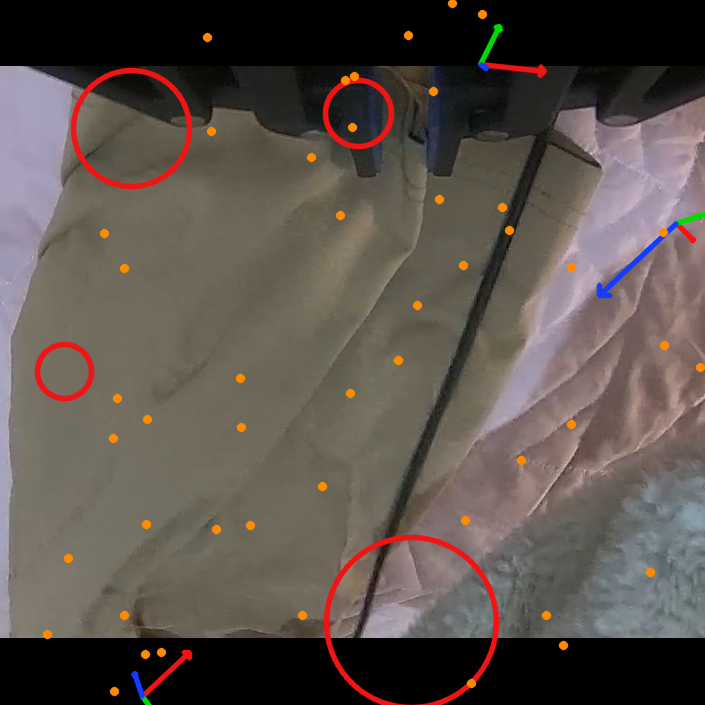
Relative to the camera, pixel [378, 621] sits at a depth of 13.1 inches.
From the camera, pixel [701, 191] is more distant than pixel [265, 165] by 1.6 inches.
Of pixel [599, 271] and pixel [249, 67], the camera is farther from pixel [599, 271].
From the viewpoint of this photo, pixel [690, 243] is 8.1 inches away.
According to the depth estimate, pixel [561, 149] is 7.4 inches from the camera.
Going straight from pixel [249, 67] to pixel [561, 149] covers 5.9 inches.
